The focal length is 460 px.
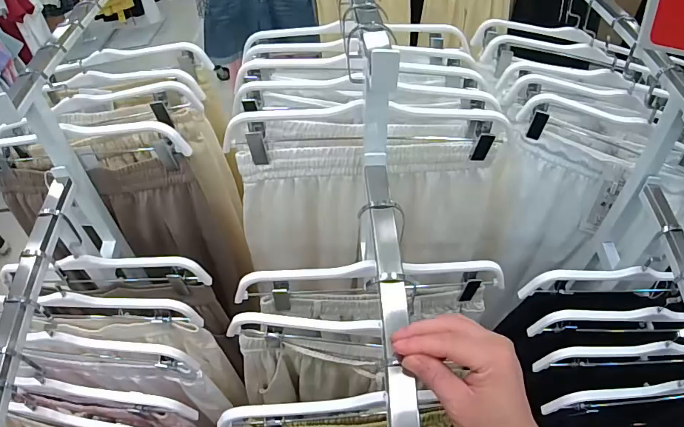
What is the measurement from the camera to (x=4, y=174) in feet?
1.917

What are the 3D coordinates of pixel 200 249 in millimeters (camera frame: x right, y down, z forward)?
(-222, 54, 692)

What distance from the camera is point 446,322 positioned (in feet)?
1.194

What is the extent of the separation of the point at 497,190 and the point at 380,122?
28.9cm

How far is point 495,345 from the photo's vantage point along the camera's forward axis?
340mm

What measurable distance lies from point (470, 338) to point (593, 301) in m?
0.378

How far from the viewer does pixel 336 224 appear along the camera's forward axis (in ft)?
2.179

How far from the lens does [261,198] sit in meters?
0.620

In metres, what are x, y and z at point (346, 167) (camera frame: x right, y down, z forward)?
(0.007, -0.059, 0.587)

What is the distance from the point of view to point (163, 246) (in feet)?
2.234

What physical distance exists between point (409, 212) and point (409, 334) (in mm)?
301

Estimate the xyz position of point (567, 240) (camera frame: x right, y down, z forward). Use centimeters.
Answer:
(39.1, 3.2, 71.5)

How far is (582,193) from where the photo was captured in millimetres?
635

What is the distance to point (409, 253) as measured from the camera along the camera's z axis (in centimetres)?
71.4

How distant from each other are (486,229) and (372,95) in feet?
1.315

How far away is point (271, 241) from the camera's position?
2.297 feet
